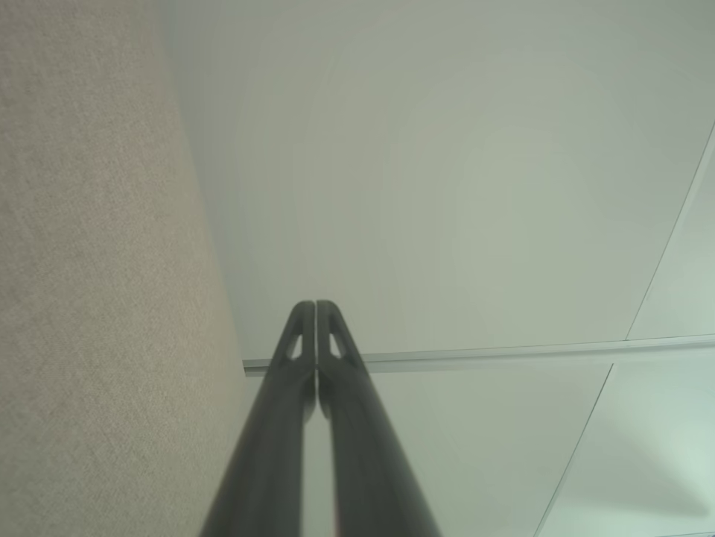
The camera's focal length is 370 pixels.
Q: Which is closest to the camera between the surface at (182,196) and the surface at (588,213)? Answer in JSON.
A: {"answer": "surface at (182,196)"}
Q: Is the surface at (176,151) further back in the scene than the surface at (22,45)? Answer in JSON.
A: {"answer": true}
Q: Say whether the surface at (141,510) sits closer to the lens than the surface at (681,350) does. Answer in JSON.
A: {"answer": true}
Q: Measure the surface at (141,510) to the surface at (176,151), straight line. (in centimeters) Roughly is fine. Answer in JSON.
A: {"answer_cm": 30}
